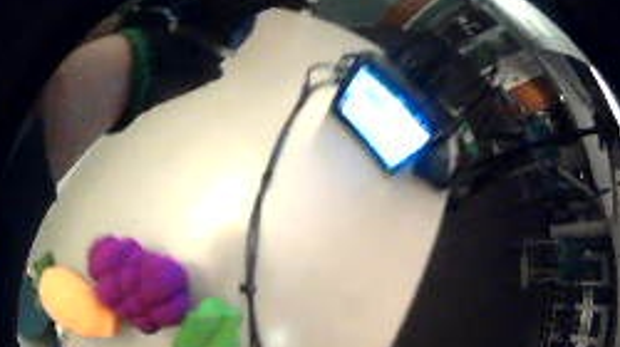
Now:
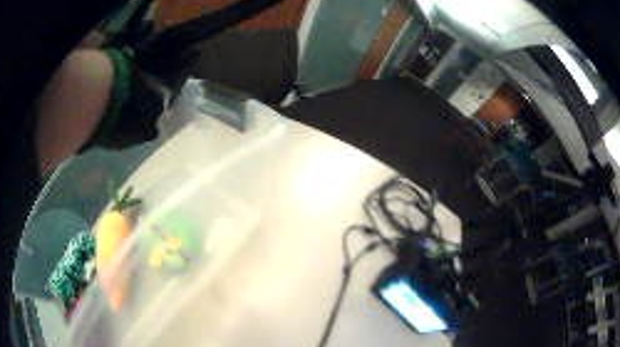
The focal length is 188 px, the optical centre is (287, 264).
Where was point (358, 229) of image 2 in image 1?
[326, 66]
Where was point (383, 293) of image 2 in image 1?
[343, 108]
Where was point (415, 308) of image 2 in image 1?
[381, 113]
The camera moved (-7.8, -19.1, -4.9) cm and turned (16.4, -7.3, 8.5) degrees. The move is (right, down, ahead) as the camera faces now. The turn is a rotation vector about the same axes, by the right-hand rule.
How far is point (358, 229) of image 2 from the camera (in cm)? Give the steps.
Same point in image 1: (326, 66)
Lens distortion: too large to triangulate
Depth by eye ≈ 32.7 cm
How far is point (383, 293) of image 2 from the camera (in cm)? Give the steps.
Same point in image 1: (343, 108)
Lens distortion: too large to triangulate
Depth by eye ≈ 26.8 cm
